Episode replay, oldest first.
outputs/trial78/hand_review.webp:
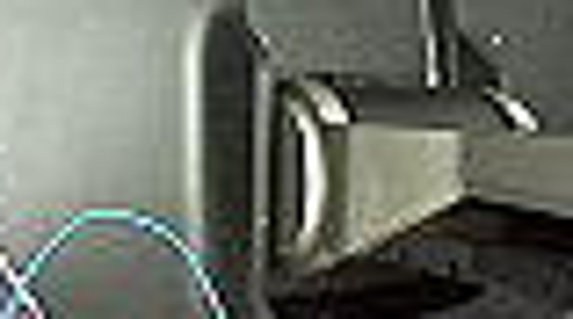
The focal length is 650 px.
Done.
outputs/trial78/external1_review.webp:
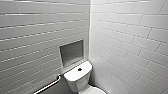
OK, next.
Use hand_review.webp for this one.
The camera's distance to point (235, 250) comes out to 42.2 cm.
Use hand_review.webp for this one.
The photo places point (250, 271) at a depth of 41.7 cm.
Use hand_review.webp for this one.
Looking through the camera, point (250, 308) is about 43.1 cm away.
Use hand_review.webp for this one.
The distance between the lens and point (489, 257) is 30.4 cm.
